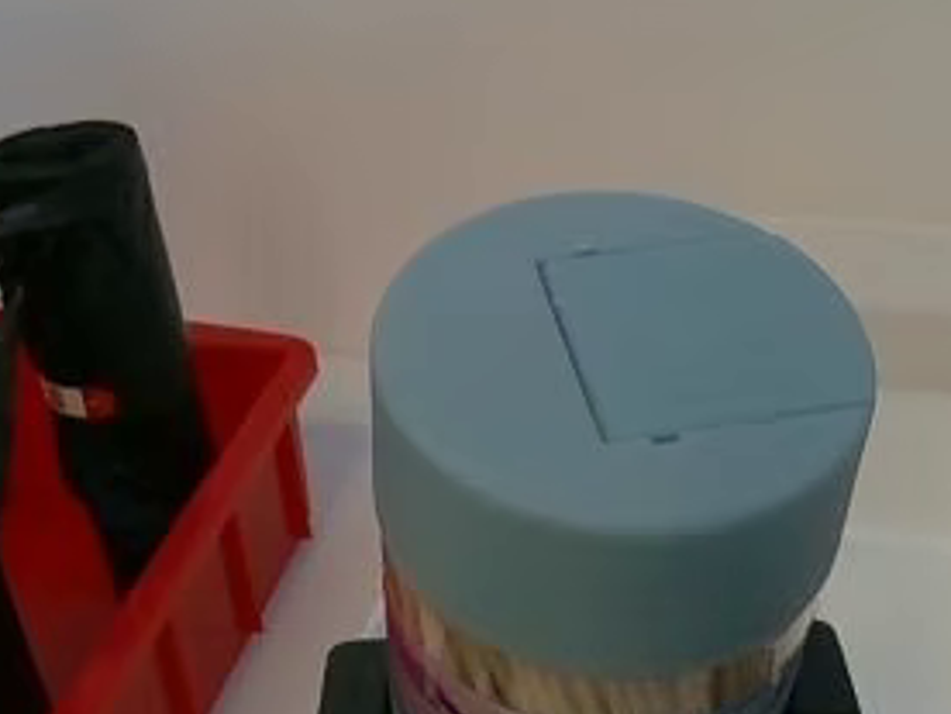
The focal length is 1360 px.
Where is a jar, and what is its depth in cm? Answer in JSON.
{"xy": [621, 546], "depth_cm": 10.8}
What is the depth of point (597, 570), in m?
0.109
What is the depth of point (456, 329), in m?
0.123
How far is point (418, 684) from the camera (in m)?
0.136
